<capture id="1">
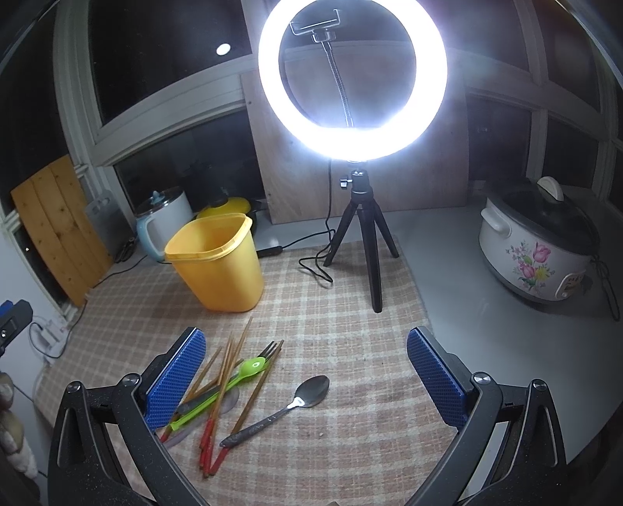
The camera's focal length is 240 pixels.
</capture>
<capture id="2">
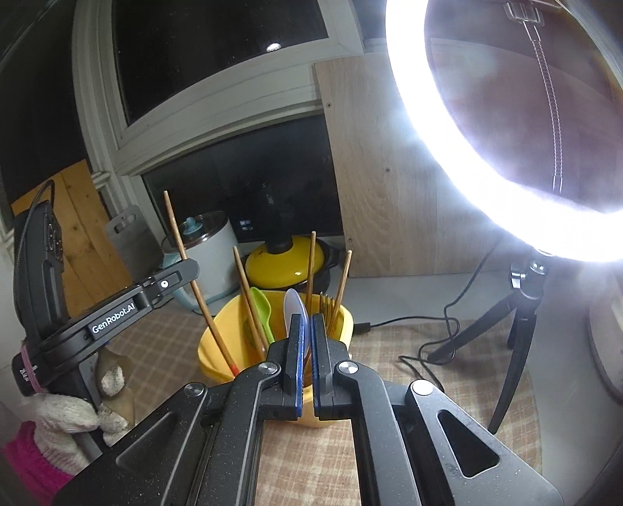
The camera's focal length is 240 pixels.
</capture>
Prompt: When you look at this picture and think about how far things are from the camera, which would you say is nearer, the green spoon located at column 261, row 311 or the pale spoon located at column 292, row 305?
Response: the pale spoon

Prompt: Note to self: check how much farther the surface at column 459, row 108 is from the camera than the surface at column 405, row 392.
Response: 51 mm

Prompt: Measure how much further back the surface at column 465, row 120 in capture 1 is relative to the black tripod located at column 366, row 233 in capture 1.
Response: 101 mm

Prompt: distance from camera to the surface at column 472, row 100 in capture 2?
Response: 110 mm

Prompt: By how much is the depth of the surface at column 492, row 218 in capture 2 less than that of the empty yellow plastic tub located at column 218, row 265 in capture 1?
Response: 184 mm

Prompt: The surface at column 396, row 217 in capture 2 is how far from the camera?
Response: 395 mm

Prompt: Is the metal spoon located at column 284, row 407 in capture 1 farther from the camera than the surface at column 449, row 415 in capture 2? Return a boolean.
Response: true

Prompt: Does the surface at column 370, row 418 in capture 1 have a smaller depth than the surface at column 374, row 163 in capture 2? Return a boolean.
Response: true

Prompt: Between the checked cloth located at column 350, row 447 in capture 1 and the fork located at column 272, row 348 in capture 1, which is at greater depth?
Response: the fork

